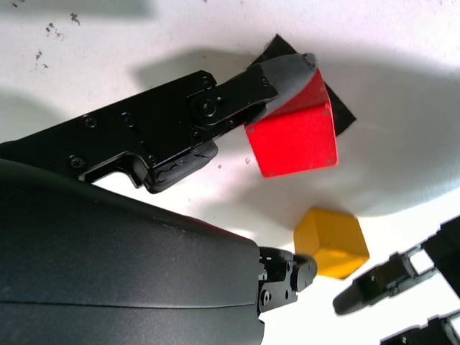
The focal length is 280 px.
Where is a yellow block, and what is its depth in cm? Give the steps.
Pixel: (328, 235)
Endpoints: (305, 215), (358, 267)
Size in pixels = √((358 − 305)² + (267 − 215)²) = 74 px
Real size ≈ 6.5 cm
Depth = focal length × real size ÷ size in pixels = 280 × 6.5 ÷ 74 = 24.6 cm
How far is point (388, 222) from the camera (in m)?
0.275
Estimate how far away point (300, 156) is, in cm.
16.6
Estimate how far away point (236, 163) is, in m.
0.236
